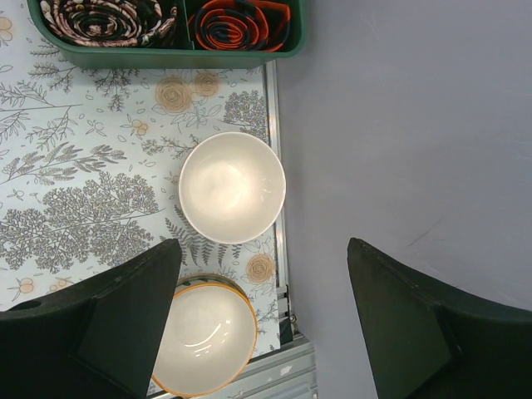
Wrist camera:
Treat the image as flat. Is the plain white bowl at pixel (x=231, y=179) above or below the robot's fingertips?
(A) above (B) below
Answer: (A)
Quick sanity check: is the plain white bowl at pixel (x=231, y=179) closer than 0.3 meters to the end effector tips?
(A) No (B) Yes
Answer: (B)
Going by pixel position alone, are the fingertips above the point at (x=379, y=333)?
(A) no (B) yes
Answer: (B)
